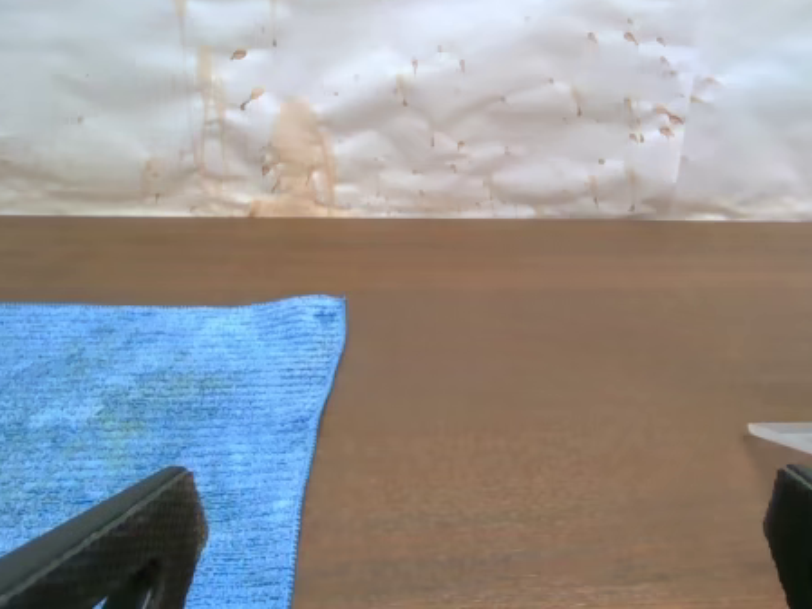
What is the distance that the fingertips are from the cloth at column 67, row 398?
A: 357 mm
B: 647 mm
A: 357 mm
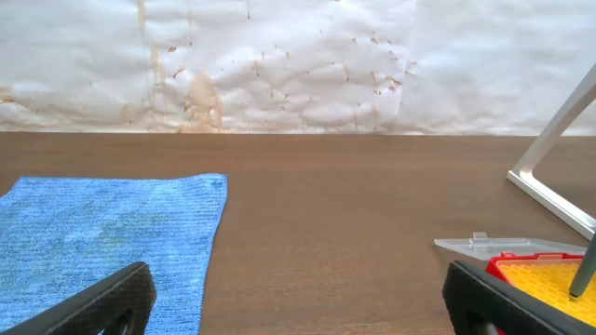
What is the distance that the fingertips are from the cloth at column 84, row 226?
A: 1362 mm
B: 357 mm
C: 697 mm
B: 357 mm
